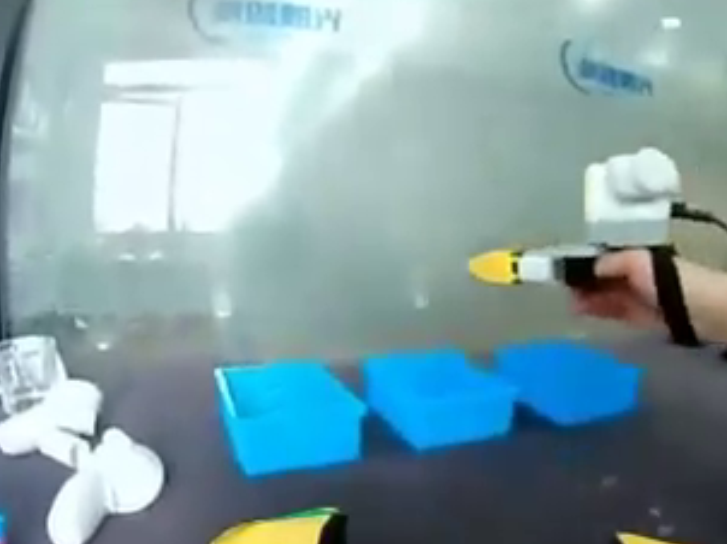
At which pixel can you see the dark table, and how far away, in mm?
(489, 494), 368 mm

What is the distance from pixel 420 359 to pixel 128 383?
401mm

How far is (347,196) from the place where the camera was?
76.7 centimetres

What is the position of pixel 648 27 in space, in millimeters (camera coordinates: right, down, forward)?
(578, -544, 882)

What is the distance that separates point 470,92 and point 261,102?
33.9 centimetres

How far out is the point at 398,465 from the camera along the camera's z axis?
427 mm

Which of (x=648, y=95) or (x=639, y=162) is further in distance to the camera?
(x=648, y=95)

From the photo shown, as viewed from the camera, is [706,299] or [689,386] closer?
[706,299]

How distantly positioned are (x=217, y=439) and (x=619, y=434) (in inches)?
16.29

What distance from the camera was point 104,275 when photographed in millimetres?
686

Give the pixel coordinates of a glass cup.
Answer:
(25, 374)

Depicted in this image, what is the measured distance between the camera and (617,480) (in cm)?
36.7

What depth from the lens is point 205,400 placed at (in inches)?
23.49

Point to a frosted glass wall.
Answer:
(417, 109)

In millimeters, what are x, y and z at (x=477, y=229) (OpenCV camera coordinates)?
(187, -71, 828)

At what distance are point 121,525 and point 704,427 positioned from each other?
0.575 metres

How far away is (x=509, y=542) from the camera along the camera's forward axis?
299 millimetres

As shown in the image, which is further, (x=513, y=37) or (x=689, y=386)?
(x=513, y=37)

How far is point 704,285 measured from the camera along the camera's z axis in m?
0.308

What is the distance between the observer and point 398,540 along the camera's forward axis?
1.022 ft
